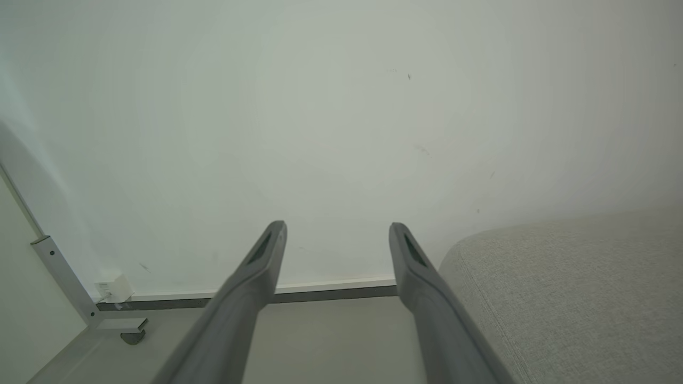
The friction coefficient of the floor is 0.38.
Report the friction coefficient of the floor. 0.38
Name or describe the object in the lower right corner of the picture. Light grey fabric-covered furniture
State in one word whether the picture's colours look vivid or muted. Muted
Would you say the seat at (x=566, y=287) or point (x=382, y=296) is farther from the camera? Tell me briefly. Point (x=382, y=296) is farther.
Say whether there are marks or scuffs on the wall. Yes, the wall has a few small marks on it.
